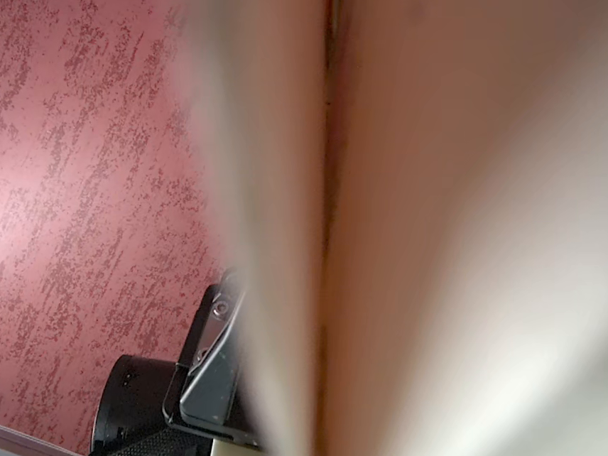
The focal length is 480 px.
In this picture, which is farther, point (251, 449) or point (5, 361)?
point (5, 361)

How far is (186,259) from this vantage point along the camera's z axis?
66.1 cm

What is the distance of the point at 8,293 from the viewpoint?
2.130ft

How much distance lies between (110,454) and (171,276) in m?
0.395

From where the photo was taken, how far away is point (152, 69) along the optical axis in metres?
0.578

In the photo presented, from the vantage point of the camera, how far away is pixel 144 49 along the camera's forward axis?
57.0cm

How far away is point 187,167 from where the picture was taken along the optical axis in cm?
62.1

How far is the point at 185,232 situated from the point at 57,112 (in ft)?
0.681

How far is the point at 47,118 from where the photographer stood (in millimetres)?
583

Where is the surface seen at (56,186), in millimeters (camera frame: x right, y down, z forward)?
(-311, -52, 611)

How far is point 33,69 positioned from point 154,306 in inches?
12.61

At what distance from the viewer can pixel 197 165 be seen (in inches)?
24.49

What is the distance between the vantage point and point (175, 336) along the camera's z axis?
0.695 metres

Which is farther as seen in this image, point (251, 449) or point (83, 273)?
point (83, 273)

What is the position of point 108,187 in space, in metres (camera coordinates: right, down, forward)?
(-0.250, -0.052, 0.618)

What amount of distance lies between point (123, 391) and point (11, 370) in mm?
503

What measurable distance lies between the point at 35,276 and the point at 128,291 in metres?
0.118

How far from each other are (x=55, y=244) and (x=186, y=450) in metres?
0.444

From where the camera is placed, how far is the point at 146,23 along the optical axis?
1.840 ft

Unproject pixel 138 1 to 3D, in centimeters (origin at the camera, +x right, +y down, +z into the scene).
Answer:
(-19.6, -25.3, 55.2)
